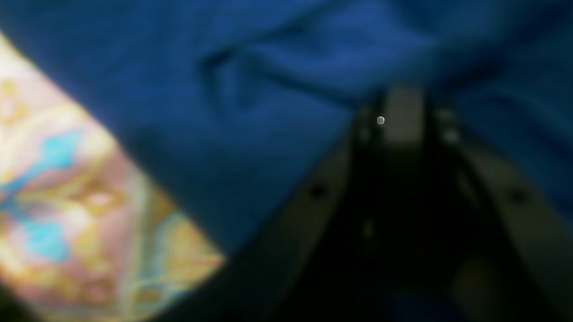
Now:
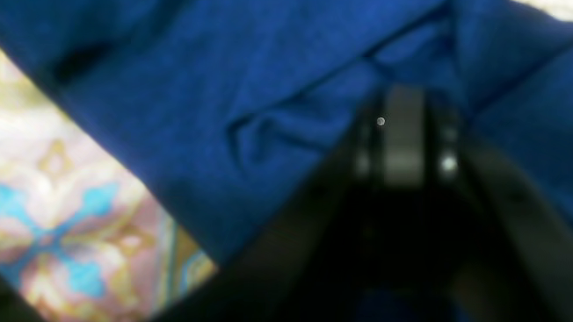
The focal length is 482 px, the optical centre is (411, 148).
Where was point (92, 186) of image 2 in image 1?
[51, 135]
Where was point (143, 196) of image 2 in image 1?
[110, 147]
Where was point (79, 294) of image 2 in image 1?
[41, 258]
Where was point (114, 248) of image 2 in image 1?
[80, 207]
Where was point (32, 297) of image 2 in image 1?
out of view
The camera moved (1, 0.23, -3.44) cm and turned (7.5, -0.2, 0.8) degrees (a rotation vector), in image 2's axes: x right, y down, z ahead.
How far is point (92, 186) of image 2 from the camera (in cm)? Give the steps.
Same point in image 1: (51, 135)
Lens distortion: small
Without the rotation = (51, 135) rotated by (-7.5, 0.2, -0.8) degrees = (52, 203)
Parallax in x = 52 − 92 = -40 px
Pixels from centre = 52 − 411 = -359 px
Depth = (focal length × move right − pixels from centre × move ahead) ÷ parallax = (482 × 1 − (-359) × (-3.44)) ÷ (-40) = (482 − 1234.96) ÷ (-40) = -752.96 ÷ (-40) = 18.8 cm
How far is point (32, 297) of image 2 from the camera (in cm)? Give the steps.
Same point in image 1: out of view, so can't triangulate
Depth ≈ 19.5 cm
